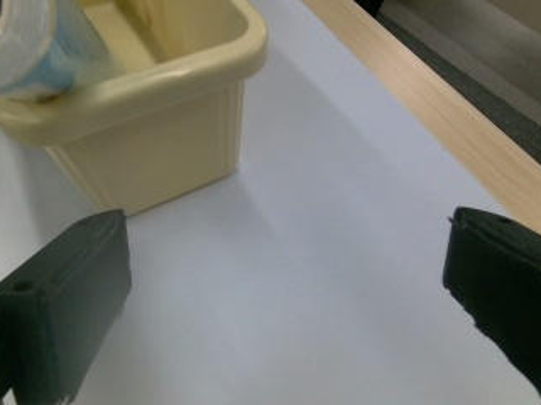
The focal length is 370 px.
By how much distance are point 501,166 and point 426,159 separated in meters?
0.10

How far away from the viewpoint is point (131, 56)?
17.36 inches

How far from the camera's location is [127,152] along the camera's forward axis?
0.25 meters

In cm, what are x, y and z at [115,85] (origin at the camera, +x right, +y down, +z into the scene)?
(-8.5, -6.4, 19.7)

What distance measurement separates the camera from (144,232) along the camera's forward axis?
32.2 centimetres

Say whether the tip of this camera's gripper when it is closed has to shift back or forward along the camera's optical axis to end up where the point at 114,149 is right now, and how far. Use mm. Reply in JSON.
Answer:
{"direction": "forward", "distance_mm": 129}

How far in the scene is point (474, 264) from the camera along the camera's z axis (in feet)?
0.28

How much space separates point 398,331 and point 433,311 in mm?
37

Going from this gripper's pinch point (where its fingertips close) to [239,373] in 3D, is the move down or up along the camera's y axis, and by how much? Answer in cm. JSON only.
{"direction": "down", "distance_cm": 12.0}

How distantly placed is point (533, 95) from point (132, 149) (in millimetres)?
1573

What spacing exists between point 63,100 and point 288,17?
0.40m

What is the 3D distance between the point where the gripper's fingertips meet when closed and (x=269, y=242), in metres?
0.22

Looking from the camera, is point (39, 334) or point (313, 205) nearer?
point (39, 334)

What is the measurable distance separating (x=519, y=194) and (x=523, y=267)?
0.39m

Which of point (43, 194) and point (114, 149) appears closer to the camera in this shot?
point (114, 149)

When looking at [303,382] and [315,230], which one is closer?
[303,382]

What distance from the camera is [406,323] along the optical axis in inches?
11.75

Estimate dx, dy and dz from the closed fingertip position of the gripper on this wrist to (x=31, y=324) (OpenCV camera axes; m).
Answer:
(-0.044, 0.014, -0.054)

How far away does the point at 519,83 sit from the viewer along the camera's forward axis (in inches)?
54.68

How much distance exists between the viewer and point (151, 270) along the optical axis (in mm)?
304

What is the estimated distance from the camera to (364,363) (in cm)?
28.0

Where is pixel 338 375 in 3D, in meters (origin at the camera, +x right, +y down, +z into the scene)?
(0.050, 0.128, 0.274)

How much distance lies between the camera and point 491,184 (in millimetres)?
404

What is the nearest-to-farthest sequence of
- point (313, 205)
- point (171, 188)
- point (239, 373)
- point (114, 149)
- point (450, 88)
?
1. point (114, 149)
2. point (239, 373)
3. point (171, 188)
4. point (313, 205)
5. point (450, 88)

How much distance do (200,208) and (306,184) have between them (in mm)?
105

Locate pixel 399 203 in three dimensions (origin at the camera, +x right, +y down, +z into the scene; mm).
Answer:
(123, 1, 357)

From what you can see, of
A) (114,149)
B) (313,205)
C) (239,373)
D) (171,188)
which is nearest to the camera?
(114,149)
